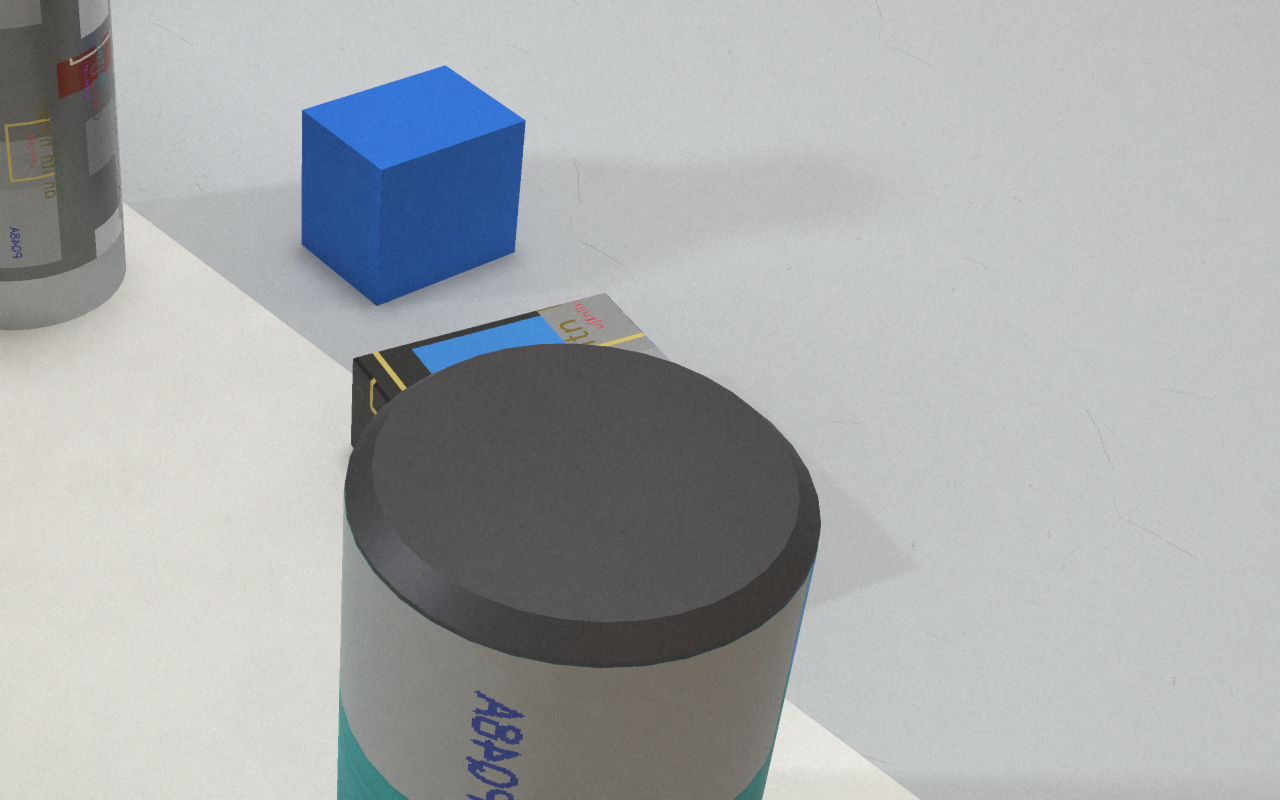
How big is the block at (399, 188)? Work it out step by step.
Actual span ≈ 6.3 cm
Endpoints: (301, 219), (522, 150)
Apparent span = sqrt((522 - 301)^2 + (219 - 150)^2) = 232 px
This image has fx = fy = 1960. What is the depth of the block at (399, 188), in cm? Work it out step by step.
Depth = focal length * actual span / apparent span = 1960 * 6.3 / 232 = 53.2 cm
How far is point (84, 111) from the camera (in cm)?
46.8
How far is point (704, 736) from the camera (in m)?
0.29
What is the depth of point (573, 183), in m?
0.58
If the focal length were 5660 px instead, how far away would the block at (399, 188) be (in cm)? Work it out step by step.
Depth = focal length * actual span / apparent span = 5660 * 6.3 / 232 = 153.7 cm
